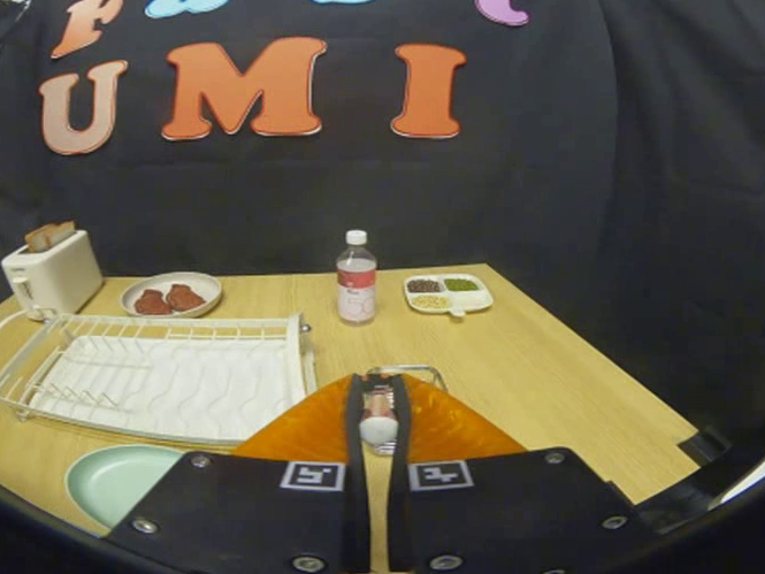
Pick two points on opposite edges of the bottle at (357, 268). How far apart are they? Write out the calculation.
Physical span ~ 15.5 cm
Edges: (357, 230), (357, 323)
Apparent span = 323 - 230 = 93 px
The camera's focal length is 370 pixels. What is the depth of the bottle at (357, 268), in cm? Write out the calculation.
Distance from the camera = focal length * physical span / apparent span = 370 * 15.5 / 93 = 61.7 cm
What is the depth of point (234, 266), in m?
0.782
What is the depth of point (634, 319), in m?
0.706
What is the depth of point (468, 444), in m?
0.085
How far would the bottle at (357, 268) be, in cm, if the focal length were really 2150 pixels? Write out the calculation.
Distance from the camera = focal length * physical span / apparent span = 2150 * 15.5 / 93 = 358.3 cm
